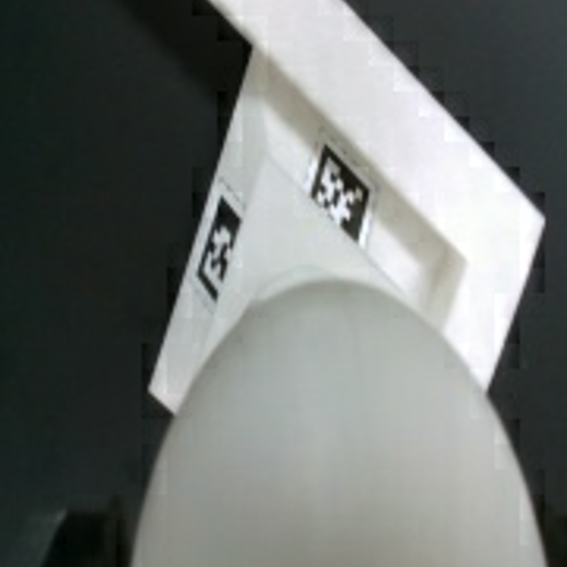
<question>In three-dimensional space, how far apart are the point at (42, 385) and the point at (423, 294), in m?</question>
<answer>approx 0.154 meters</answer>
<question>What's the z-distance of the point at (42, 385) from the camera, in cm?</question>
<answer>20.6 centimeters from the camera.</answer>
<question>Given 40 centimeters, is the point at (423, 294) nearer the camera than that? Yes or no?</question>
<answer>Yes.</answer>
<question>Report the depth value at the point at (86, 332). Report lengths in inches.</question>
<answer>It's 8.0 inches away.</answer>
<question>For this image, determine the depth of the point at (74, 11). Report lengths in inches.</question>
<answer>Looks like 7.6 inches.</answer>
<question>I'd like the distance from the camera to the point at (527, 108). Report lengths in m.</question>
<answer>Maybe 0.195 meters.</answer>
